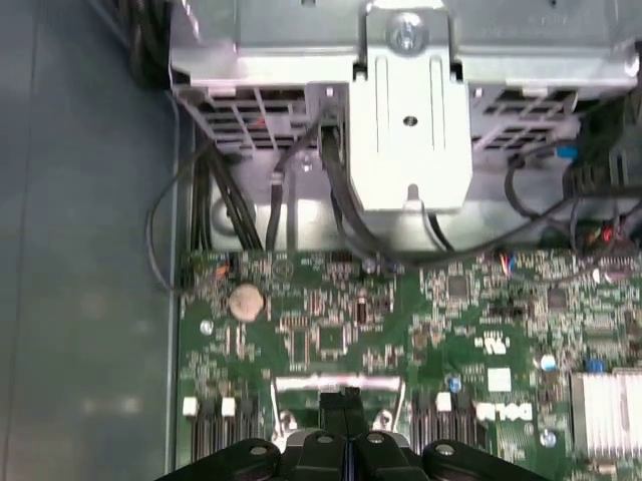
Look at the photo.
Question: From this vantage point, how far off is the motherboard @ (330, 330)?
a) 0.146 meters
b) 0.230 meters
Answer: b) 0.230 meters

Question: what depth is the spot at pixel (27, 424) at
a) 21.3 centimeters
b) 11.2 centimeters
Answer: b) 11.2 centimeters

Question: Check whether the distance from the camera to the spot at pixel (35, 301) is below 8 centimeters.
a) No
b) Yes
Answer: a) No

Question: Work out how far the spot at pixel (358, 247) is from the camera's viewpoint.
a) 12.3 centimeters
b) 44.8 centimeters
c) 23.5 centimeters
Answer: c) 23.5 centimeters

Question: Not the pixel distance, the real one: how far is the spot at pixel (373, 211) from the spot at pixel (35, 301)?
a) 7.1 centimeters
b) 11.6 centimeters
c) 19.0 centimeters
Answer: b) 11.6 centimeters

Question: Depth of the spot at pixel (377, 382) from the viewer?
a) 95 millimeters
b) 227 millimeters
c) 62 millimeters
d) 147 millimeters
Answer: b) 227 millimeters

